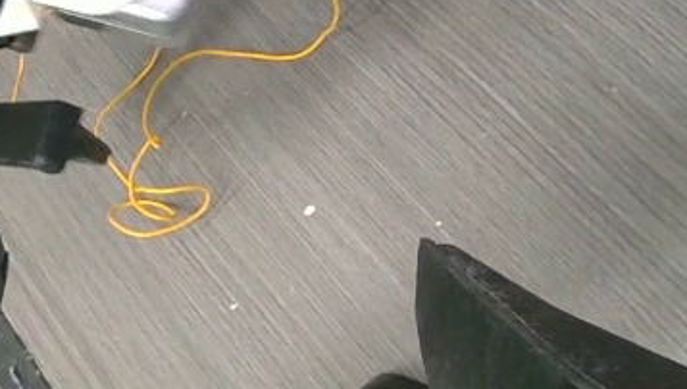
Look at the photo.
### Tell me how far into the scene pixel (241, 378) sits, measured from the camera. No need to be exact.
about 0.40 m

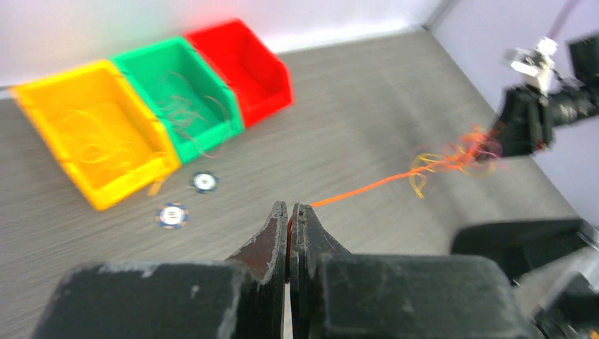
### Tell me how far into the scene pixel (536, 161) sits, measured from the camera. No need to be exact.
about 0.83 m

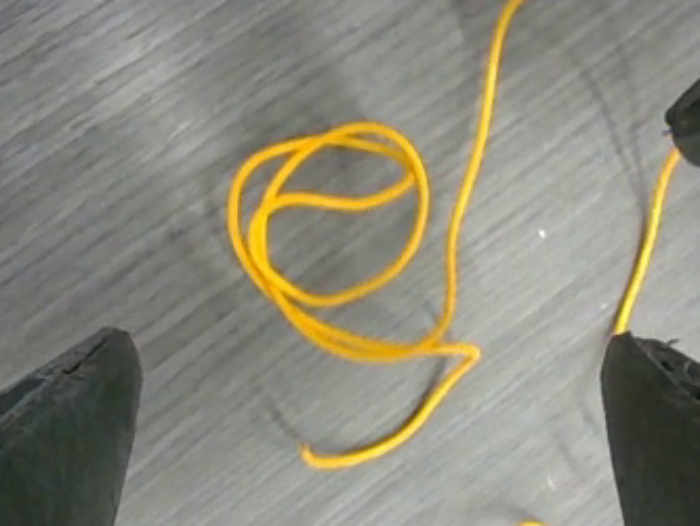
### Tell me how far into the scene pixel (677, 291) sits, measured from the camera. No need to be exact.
about 0.22 m

